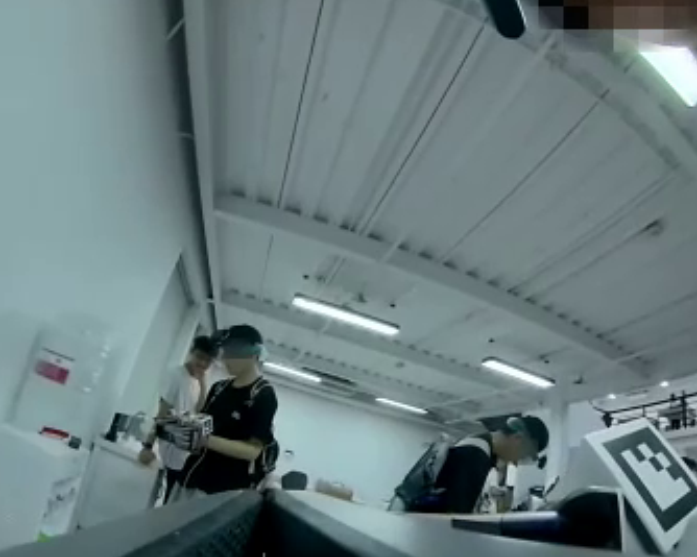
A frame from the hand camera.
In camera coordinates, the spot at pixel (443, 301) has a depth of 3410 mm.
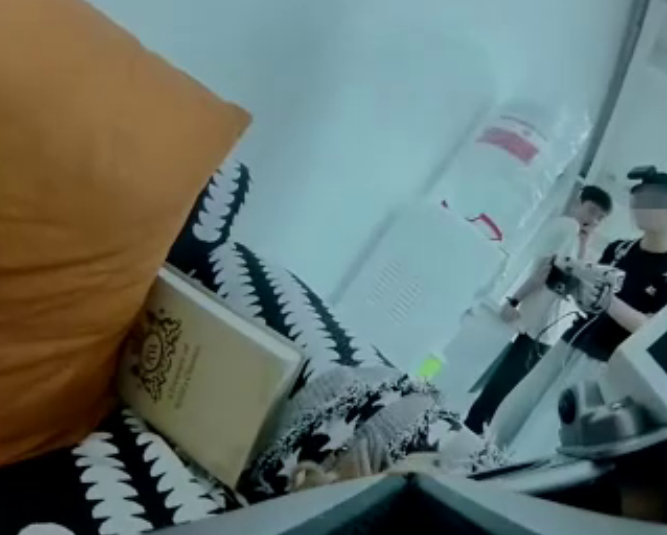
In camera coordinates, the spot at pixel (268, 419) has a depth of 279 mm.
